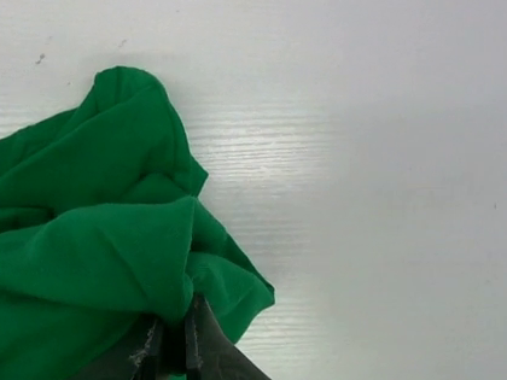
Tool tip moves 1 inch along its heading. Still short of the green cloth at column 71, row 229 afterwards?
No.
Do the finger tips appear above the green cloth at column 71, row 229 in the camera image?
No.
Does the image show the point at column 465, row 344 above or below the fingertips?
Below.
